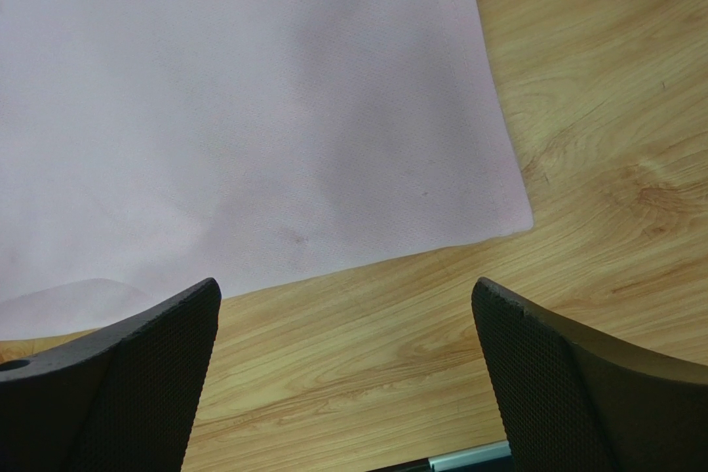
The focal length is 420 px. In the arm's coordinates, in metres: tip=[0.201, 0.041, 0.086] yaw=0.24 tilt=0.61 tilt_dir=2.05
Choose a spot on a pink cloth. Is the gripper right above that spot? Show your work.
Pink cloth: pixel (252, 143)
Where the gripper would land: (374, 225)
Offset right in the image ≈ -0.064 m
Offset up in the image ≈ 0.042 m
Image right, in the arm's axes = (cos(yaw), sin(yaw)) = (cos(0.24), sin(0.24)) = (0.971, 0.238)
Image up, in the arm's axes = (-sin(yaw), cos(yaw)) = (-0.238, 0.971)
Move = offset right * image right + offset up * image up = -0.064 * (0.971, 0.238) + 0.042 * (-0.238, 0.971) = (-0.072, 0.026) m
Goal = tip + move = (0.201, 0.041) + (-0.072, 0.026) = (0.129, 0.067) m
Distance to move = sqrt((-0.072)^2 + 0.026^2) = 0.077 m
Lined up (within 0.02 m)? 0.077 >= 0.02, so no
